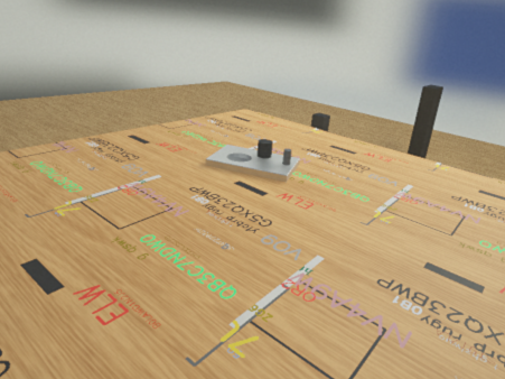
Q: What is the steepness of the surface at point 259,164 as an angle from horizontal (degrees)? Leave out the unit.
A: 2
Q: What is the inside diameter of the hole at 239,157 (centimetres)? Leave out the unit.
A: 3.1
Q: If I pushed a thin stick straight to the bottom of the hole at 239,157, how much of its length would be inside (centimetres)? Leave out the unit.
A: 0.6
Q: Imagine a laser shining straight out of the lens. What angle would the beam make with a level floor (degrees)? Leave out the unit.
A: 25
